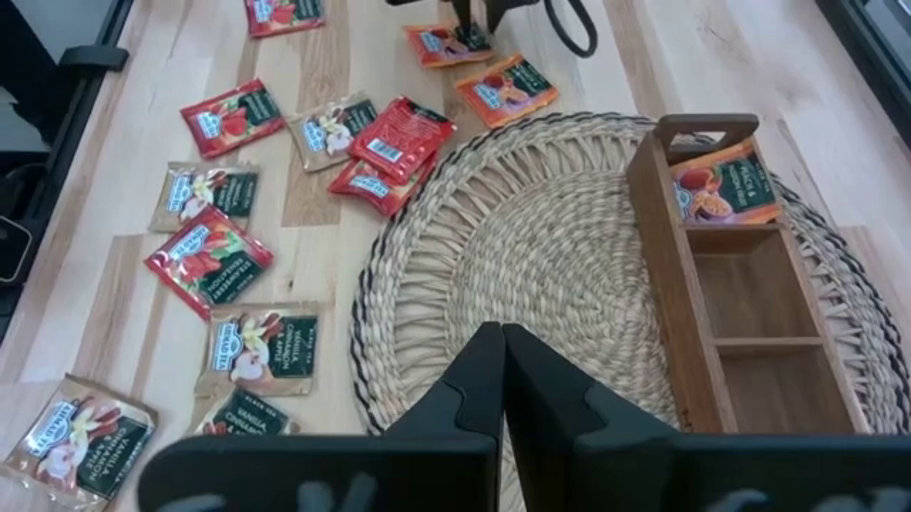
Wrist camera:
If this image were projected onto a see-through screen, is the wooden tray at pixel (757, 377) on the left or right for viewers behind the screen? left
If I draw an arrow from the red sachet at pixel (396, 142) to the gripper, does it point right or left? right
